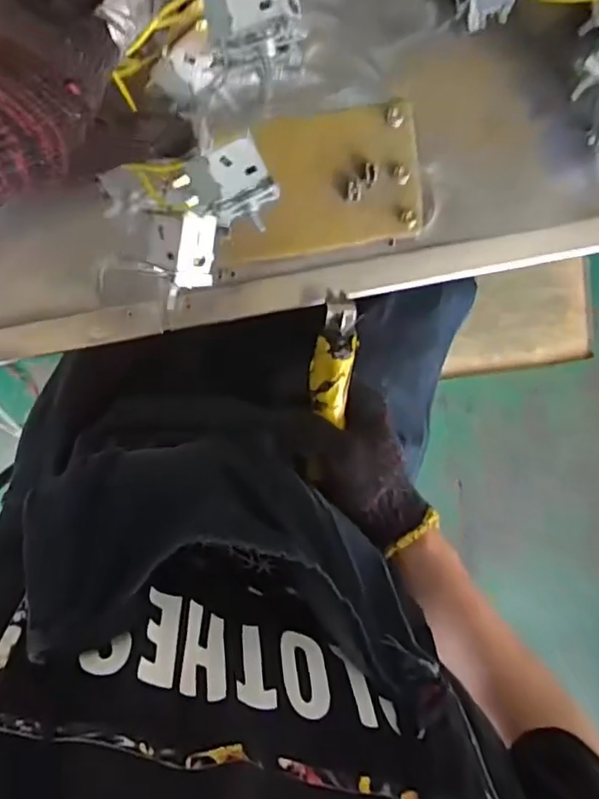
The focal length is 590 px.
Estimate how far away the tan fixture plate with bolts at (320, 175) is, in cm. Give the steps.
Opposite edges: (219, 243), (424, 208)
Actual span ≈ 15.2 cm
Apparent span = √((424 - 219)² + (243 - 208)²) = 208 px
Distance from the camera = focal length × actual span / apparent span = 590 × 15.2 / 208 = 43.1 cm
